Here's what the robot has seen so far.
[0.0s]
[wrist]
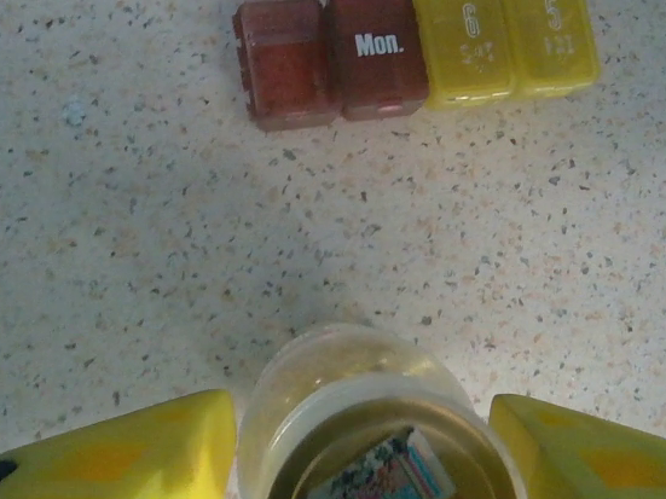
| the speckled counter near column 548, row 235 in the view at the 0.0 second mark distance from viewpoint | 168 millimeters |
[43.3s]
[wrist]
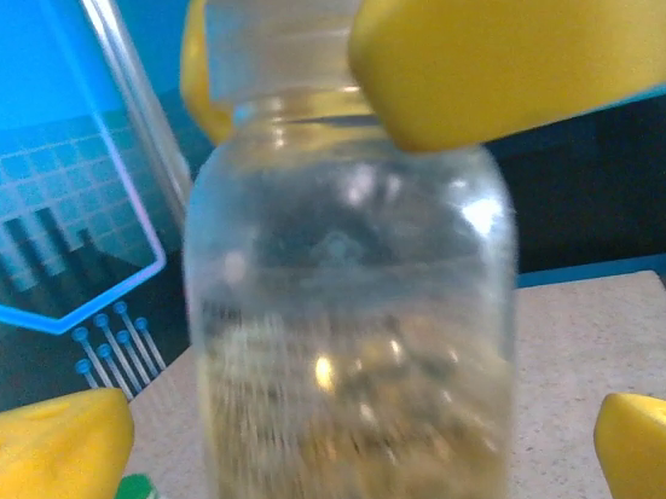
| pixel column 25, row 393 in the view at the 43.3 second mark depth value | 577 millimeters |
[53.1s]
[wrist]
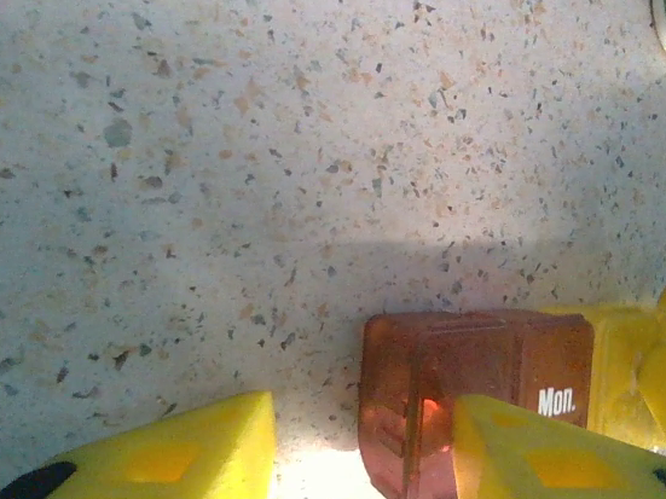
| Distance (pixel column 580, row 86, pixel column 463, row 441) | 119 millimeters |
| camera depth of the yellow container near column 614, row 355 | 115 millimeters |
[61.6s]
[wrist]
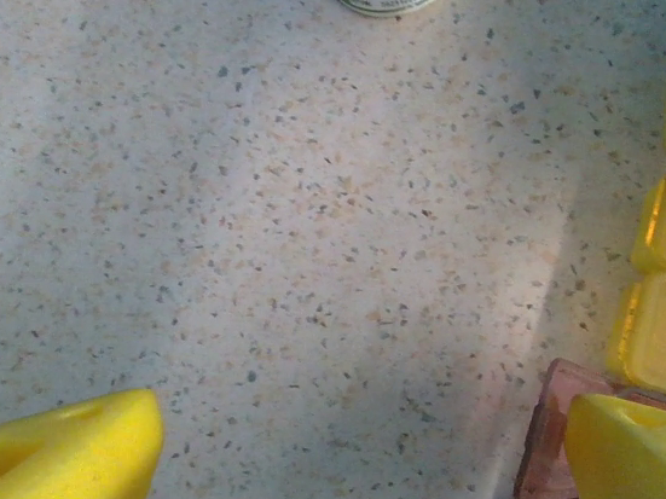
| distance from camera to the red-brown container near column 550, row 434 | 112 millimeters |
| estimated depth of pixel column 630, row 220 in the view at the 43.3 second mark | 601 millimeters |
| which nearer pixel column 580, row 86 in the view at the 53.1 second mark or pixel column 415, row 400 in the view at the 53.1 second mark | pixel column 415, row 400 in the view at the 53.1 second mark |
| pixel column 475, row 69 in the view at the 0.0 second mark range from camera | 145 millimeters |
